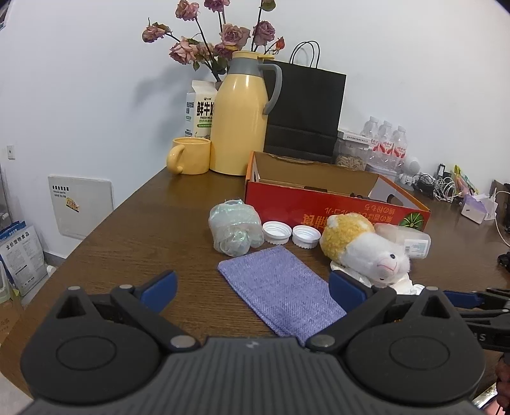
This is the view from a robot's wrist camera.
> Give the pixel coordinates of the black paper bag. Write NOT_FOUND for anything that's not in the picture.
(306,112)
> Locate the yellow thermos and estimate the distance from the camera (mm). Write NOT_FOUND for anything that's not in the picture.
(242,115), 518mm
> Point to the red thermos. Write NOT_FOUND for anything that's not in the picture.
NOT_FOUND
